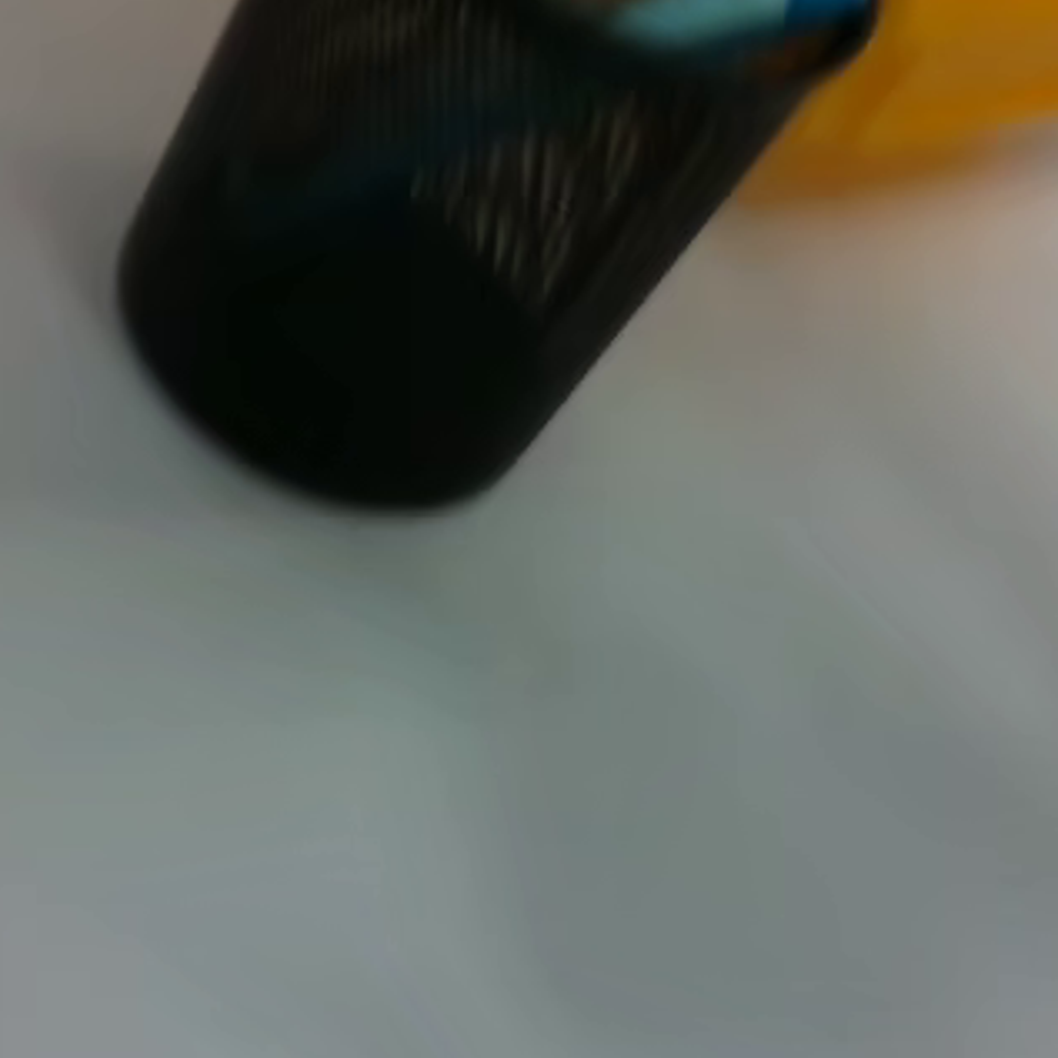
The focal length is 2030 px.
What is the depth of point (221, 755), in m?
0.30
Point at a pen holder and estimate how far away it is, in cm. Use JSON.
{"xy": [428, 185], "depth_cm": 29.6}
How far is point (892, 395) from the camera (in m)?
0.41
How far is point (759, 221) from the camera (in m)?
0.43
